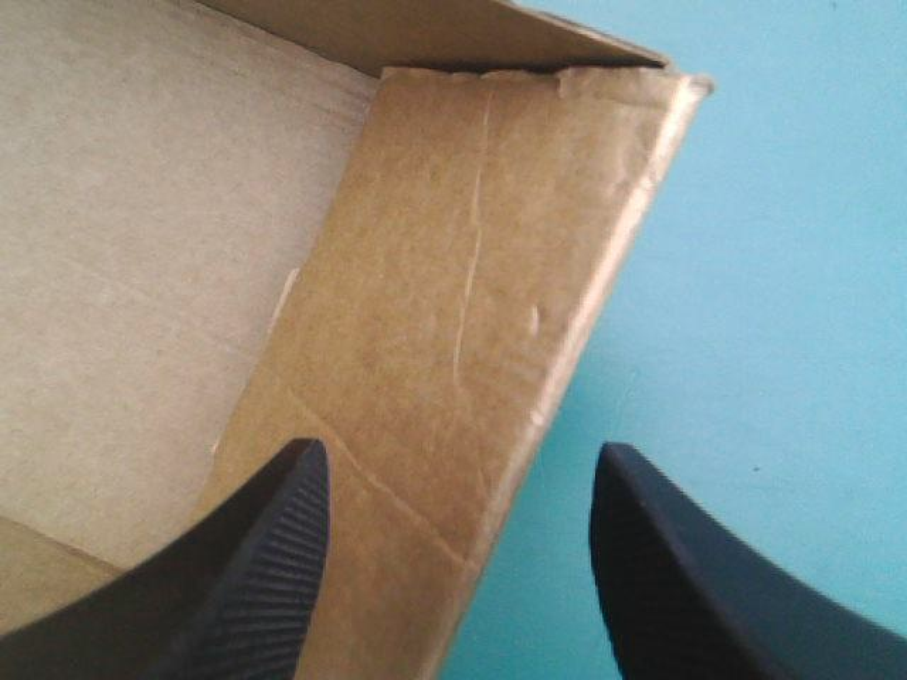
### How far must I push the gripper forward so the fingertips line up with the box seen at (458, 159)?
50 mm.

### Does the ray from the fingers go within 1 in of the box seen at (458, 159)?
no

